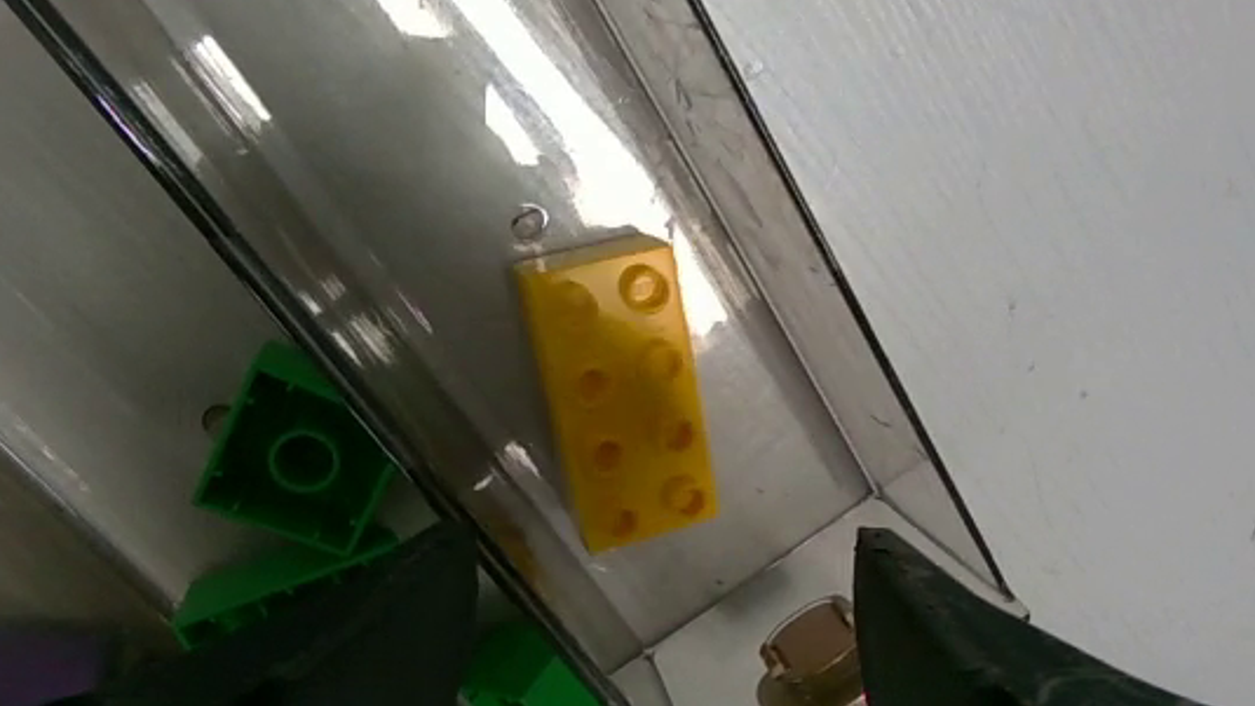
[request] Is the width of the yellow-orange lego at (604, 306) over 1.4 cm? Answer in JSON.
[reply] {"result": true}
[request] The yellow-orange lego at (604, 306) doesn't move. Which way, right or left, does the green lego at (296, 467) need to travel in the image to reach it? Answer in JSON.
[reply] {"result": "right"}
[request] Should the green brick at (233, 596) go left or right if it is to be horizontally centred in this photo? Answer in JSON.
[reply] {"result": "right"}
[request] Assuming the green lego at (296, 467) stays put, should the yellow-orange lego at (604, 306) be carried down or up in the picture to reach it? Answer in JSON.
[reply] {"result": "down"}
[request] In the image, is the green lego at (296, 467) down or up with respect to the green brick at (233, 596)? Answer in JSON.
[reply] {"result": "up"}
